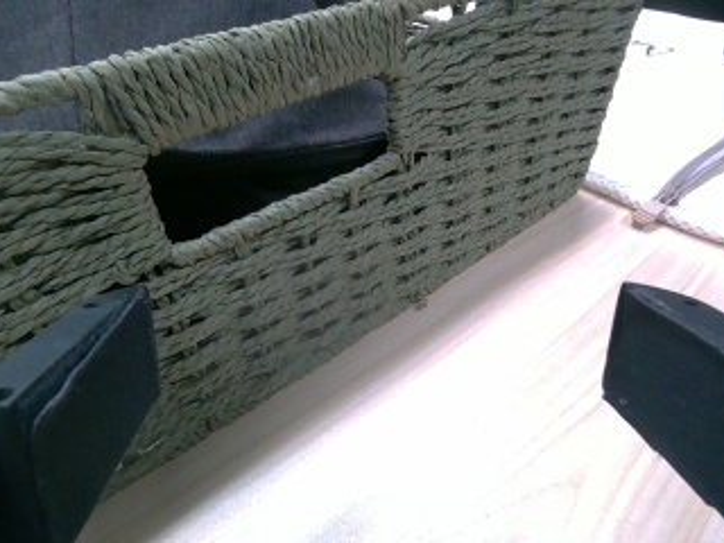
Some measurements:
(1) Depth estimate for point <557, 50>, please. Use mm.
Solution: 206 mm.
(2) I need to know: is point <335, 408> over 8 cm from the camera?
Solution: Yes.
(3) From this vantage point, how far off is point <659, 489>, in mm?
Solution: 162 mm.
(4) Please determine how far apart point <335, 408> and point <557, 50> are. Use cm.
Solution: 16.9 cm.
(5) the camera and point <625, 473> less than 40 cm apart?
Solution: Yes.
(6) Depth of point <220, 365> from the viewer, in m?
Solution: 0.160 m.
